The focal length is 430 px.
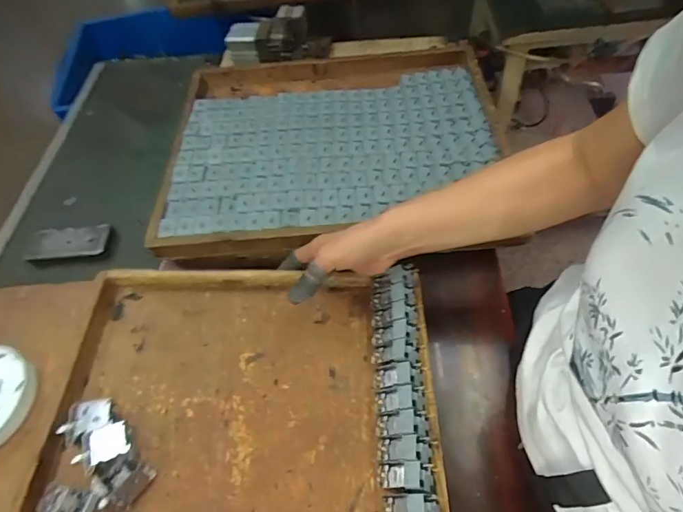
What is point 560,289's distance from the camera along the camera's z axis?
1.533 feet

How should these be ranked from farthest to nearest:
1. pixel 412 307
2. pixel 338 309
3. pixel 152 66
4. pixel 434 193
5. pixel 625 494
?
pixel 152 66
pixel 338 309
pixel 412 307
pixel 434 193
pixel 625 494

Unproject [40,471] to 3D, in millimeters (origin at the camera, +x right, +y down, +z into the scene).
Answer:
(-282, 202, 404)

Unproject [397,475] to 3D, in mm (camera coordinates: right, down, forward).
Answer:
(53, 207, 400)

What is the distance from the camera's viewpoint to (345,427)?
1.503 ft

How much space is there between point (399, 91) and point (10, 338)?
0.647 m

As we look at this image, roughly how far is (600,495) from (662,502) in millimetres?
116

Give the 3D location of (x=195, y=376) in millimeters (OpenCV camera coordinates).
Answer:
(-164, 135, 480)

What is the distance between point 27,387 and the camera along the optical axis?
1.621 ft

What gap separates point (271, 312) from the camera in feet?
1.750

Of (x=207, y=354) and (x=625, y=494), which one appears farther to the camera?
(x=207, y=354)

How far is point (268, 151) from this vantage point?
2.043ft

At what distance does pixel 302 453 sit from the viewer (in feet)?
1.450

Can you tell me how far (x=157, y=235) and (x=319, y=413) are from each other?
0.305 metres

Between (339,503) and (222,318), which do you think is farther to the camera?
(222,318)

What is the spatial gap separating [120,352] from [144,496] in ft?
0.517

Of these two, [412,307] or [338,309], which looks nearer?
[412,307]

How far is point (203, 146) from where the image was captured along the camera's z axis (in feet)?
2.085

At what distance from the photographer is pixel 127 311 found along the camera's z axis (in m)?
0.521

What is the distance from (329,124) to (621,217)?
0.467 meters

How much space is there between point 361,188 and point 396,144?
10.1 centimetres

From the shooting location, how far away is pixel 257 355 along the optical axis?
0.497 metres

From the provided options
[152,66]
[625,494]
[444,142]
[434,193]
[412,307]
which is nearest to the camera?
[625,494]
